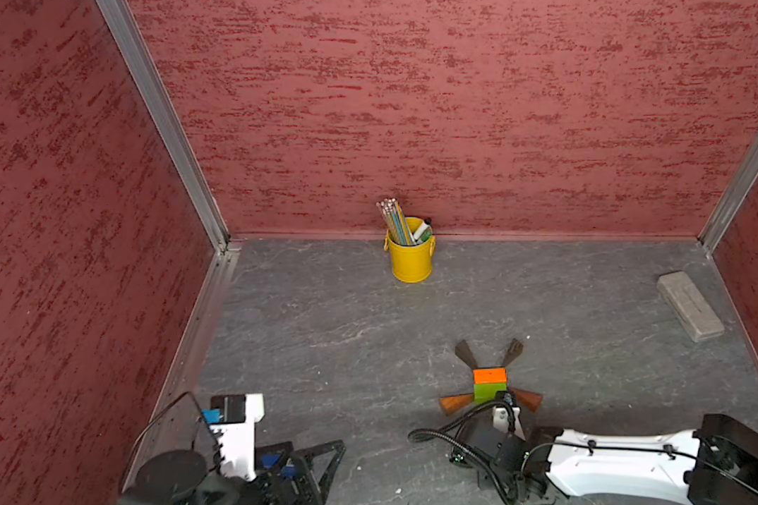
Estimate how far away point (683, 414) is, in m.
0.96
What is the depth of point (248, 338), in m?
1.05
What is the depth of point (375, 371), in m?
1.01
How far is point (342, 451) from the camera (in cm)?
60.6
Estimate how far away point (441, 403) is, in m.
0.94
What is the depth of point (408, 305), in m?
1.11
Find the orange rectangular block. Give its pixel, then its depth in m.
(481, 375), 0.970 m
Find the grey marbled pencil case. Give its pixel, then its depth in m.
(684, 298), 1.086 m
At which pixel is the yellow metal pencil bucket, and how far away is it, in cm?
(411, 264), 111.9 cm
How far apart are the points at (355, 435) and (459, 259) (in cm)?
47.6
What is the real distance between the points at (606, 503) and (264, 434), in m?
0.61
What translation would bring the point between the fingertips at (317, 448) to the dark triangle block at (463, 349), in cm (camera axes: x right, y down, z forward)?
19.7, -7.7, 37.6
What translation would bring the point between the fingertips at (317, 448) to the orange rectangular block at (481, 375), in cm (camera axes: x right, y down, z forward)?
23.0, -3.3, 33.2
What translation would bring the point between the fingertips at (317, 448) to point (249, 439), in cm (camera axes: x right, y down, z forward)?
-5.0, -3.9, -9.1
